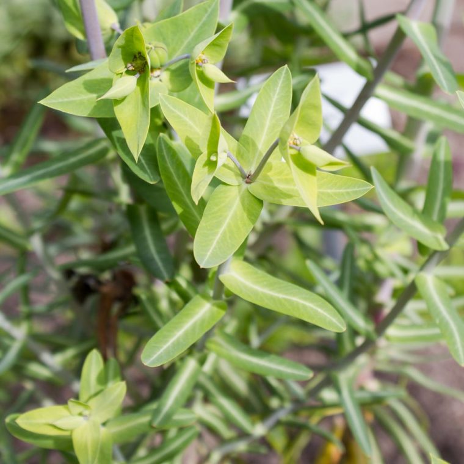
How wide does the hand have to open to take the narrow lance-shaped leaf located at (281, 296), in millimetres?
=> 14mm
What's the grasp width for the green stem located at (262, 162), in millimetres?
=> 2mm
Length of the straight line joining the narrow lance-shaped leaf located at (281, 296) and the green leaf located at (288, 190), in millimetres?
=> 61mm
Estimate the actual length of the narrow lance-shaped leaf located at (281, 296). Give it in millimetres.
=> 64mm
